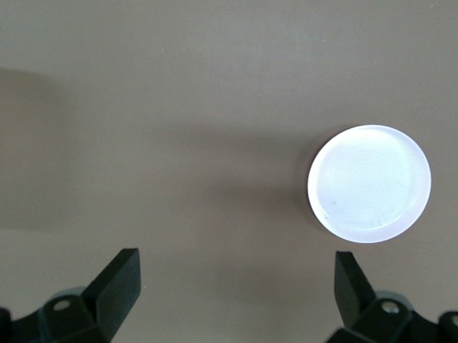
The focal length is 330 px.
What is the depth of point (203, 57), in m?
0.492
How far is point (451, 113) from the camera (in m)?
0.498
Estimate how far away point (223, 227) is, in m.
0.531
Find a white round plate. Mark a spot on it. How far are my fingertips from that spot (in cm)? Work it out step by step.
Where the fingertips would meet: pixel (240, 259), depth ≈ 16.4 cm
White round plate: pixel (369, 174), depth ≈ 50.9 cm
Forward = object depth - fingertip depth = 50.9 - 16.4 = 34.5 cm
Right of the fingertips ≈ 17.5 cm
Down from the fingertips ≈ -0.3 cm
Total distance = √(forward² + right² + down²) = √(34.5² + 17.5² + (-0.3)²) = 38.7 cm
